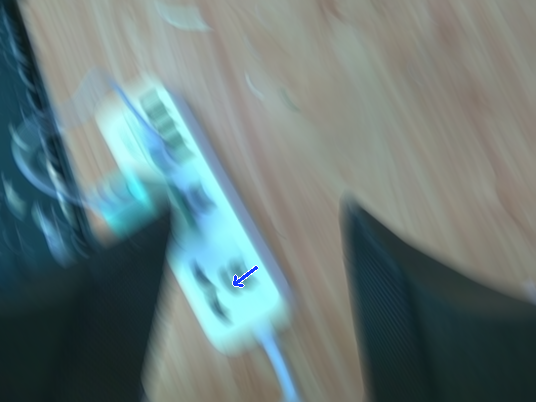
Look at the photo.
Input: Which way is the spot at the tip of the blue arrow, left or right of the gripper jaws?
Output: left
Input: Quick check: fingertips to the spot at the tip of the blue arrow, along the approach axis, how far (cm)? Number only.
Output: 2.2
